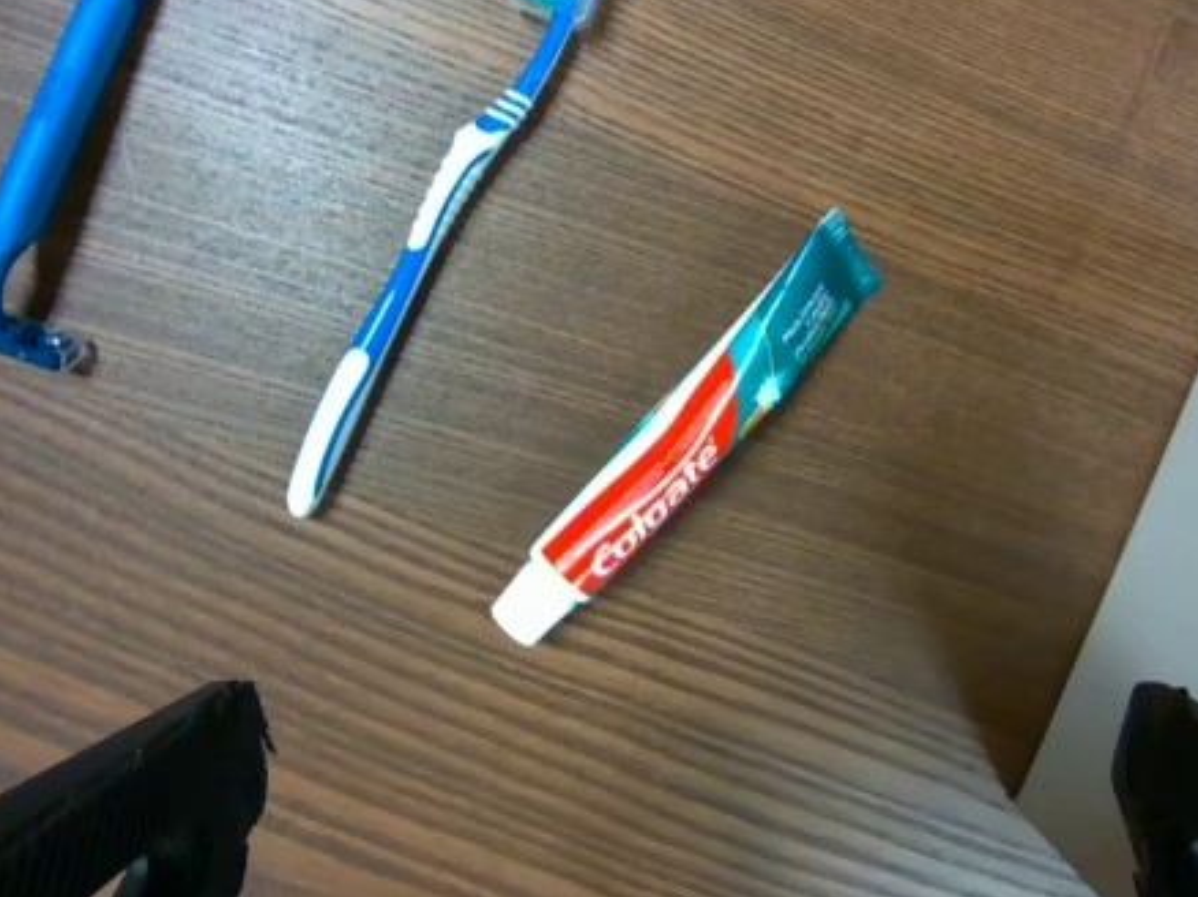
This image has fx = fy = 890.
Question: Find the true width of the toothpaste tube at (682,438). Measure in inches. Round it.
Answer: 1 in

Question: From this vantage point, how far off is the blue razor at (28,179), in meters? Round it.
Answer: 0.22 m

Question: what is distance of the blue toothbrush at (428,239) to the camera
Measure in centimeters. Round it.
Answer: 24 cm

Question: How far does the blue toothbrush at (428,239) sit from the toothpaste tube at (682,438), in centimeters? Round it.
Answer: 9 cm

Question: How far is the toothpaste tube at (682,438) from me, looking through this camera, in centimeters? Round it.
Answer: 24 cm

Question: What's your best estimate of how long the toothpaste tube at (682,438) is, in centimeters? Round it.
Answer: 14 cm

